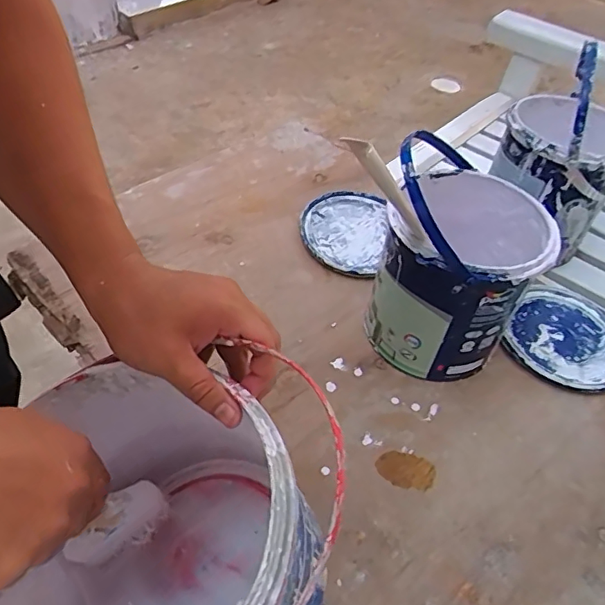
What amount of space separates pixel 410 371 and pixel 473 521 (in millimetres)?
160

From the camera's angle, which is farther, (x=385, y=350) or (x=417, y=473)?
(x=385, y=350)

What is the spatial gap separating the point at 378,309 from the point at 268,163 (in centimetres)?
34.4

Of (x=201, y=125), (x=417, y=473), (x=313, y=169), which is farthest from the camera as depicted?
(x=201, y=125)

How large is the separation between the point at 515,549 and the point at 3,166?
0.491 metres

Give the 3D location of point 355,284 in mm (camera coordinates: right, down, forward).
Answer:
(65, -22, 647)

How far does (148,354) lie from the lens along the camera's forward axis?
0.289 m

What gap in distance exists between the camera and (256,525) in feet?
1.407

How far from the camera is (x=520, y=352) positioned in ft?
1.993

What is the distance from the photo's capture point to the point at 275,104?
174.1cm

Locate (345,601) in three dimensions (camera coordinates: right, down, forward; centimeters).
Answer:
(3.5, 24.3, 43.0)

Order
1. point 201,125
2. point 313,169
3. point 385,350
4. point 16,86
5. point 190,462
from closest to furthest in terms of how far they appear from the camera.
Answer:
point 16,86
point 190,462
point 385,350
point 313,169
point 201,125

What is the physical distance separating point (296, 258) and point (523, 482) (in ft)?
1.180

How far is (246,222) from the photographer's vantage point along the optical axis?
712 mm

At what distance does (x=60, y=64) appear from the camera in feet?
0.995

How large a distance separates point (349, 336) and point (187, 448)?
0.241 m

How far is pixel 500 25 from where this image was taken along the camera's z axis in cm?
102.7

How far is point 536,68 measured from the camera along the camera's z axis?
3.136ft

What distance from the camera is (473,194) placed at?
0.565 m

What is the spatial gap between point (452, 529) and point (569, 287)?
0.395m

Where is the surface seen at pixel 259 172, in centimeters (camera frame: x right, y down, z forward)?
(-6.4, -19.2, 77.9)

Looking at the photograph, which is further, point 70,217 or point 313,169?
point 313,169
